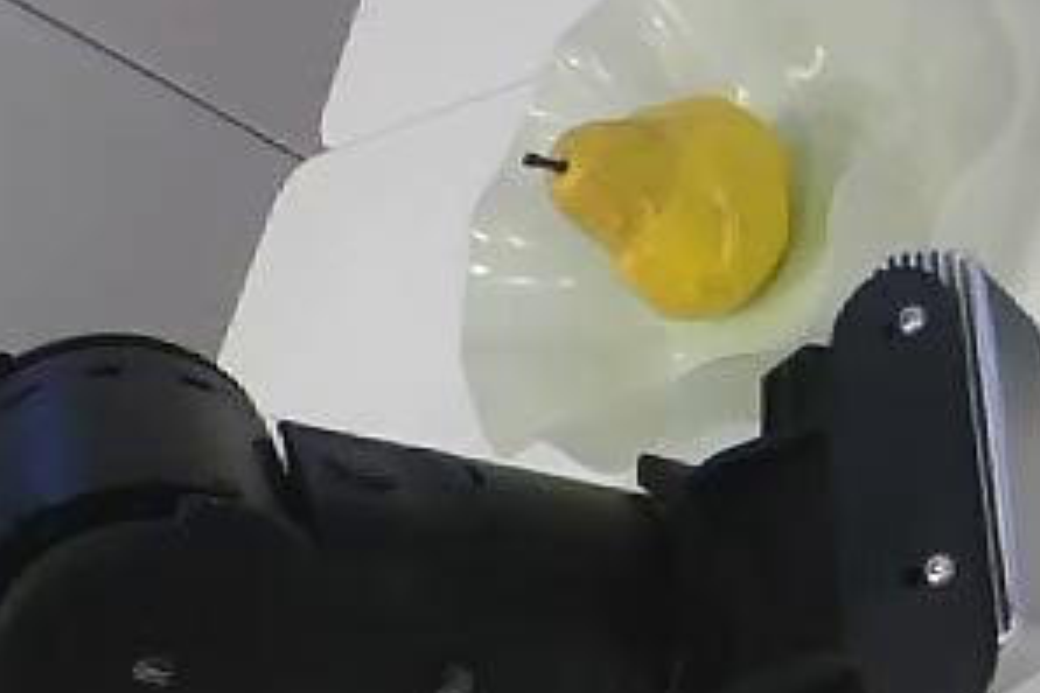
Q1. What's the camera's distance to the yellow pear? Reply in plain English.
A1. About 55.3 centimeters.

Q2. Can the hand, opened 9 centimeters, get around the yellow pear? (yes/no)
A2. Yes.

